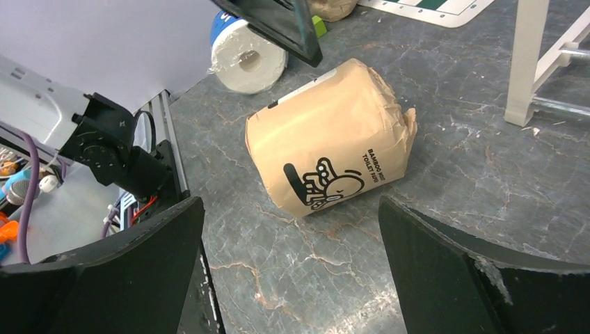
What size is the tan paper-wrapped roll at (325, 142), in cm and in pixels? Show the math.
True size ≈ 12.5 cm
Opposite edges: (261, 175), (399, 106)
Size in the image = √((399 − 261)² + (175 − 106)²) = 154 px
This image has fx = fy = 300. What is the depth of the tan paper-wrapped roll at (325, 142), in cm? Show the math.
Depth = focal length × true size ÷ size in the image = 300 × 12.5 ÷ 154 = 24.4 cm
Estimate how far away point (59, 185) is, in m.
0.654
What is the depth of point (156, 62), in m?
0.649
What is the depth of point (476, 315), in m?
0.071
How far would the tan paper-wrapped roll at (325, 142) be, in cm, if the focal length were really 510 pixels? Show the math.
Depth = focal length × true size ÷ size in the image = 510 × 12.5 ÷ 154 = 41.4 cm
